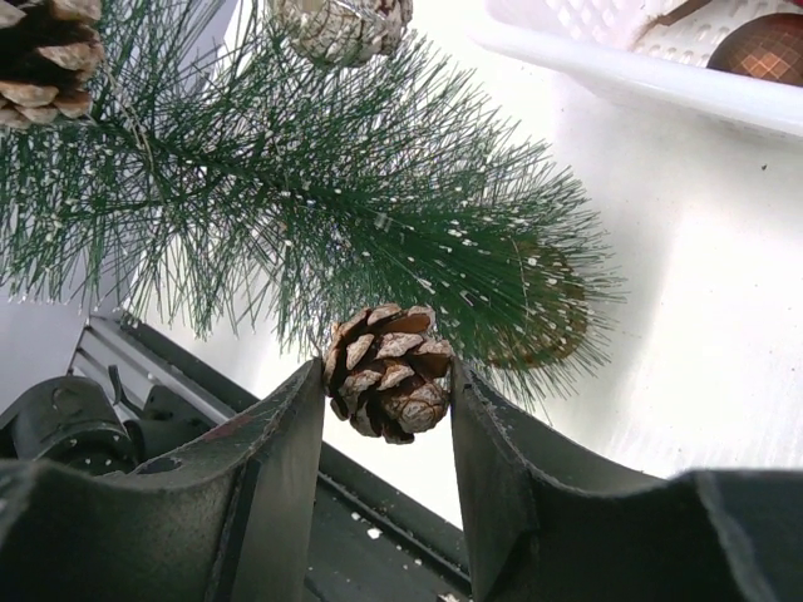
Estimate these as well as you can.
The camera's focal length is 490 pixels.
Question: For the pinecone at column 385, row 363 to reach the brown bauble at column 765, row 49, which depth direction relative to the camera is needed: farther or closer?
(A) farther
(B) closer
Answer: (A) farther

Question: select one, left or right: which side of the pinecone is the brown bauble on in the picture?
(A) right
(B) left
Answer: (A) right

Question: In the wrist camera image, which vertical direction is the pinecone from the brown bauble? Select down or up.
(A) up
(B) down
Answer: (B) down

